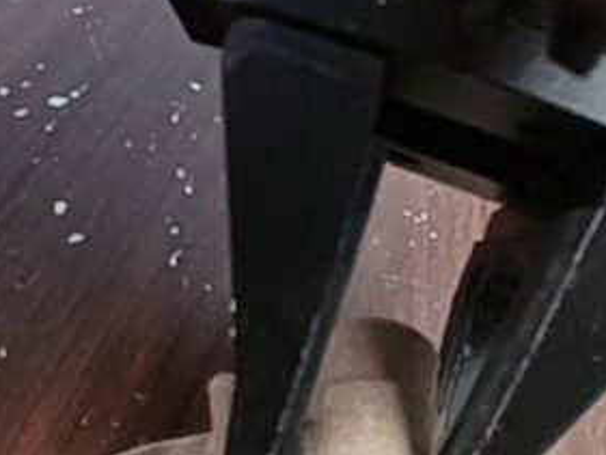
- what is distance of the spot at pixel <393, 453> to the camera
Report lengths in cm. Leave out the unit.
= 9.7
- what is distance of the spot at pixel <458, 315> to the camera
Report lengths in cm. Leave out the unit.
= 13.1
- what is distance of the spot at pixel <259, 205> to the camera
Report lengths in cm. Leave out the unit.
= 8.7
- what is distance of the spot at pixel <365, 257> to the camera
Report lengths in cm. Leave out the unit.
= 19.4
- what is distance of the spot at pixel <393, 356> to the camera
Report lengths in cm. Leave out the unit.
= 11.3
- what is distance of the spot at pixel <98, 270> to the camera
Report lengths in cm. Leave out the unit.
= 15.9
